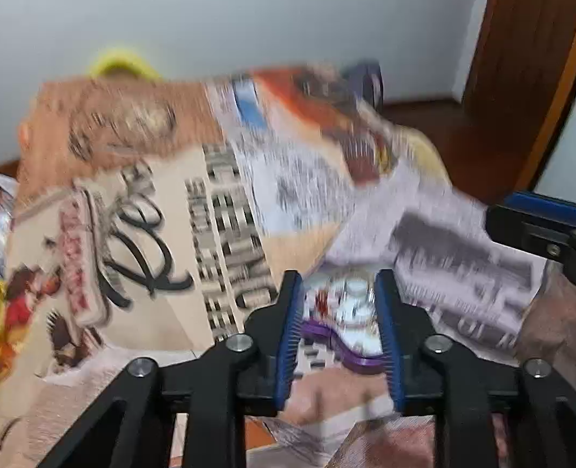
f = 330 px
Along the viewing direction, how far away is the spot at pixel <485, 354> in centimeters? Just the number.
23.5

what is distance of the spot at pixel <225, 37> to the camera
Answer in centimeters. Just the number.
123.3

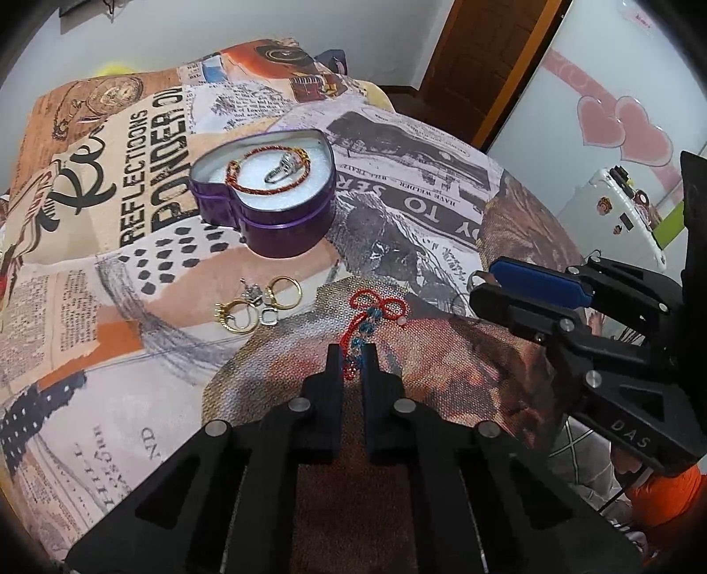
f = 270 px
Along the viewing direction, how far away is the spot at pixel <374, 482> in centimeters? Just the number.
9.2

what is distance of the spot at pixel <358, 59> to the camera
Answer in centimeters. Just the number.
133.6

